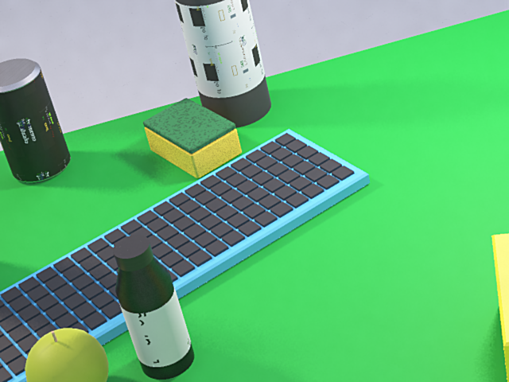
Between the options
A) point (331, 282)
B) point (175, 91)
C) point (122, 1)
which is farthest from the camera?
point (122, 1)

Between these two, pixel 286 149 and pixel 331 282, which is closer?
pixel 331 282

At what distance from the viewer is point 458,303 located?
3.282ft

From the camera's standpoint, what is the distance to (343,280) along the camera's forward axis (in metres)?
1.054

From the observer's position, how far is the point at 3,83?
122.3cm

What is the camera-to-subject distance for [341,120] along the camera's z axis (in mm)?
1269

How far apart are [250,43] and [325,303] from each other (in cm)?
34.5

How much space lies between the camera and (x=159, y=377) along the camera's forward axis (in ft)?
3.263

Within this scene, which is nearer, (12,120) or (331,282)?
(331,282)

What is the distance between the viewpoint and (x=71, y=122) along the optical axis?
8.651 ft

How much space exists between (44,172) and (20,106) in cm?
8.4

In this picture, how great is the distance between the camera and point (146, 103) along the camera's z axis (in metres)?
2.644

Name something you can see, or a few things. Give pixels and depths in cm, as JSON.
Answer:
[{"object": "can", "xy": [29, 123], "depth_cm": 124.2}, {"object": "keyboard", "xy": [180, 240], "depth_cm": 112.1}]

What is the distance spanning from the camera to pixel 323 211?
114.3 cm

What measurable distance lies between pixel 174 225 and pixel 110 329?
14.4 centimetres

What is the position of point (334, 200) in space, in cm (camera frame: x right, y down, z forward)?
(7.7, 0.9, 114.4)

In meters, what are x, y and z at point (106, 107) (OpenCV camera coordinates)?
(-0.330, -0.188, 2.664)

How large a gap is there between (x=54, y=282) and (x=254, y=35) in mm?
350
